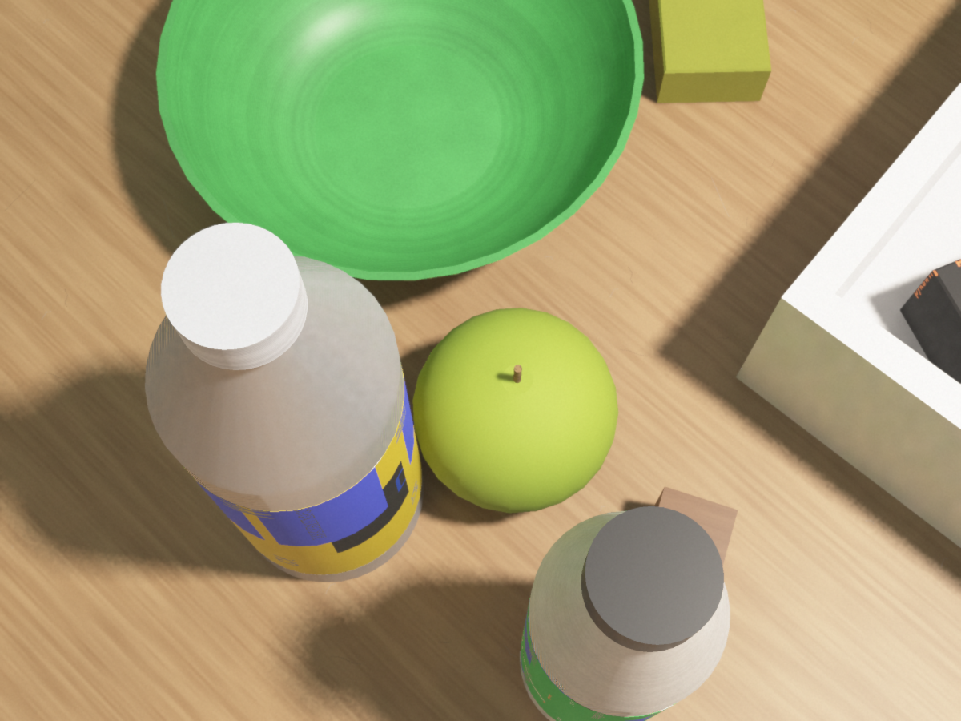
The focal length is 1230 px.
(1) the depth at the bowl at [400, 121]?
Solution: Roughly 48.5 cm.
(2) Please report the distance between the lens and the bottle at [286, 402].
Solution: Roughly 29.0 cm.
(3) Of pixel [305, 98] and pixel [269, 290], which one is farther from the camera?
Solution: Pixel [305, 98].
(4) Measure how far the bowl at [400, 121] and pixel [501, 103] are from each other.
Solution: Roughly 4.1 cm.
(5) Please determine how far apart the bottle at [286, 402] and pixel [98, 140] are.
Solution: Roughly 24.5 cm.
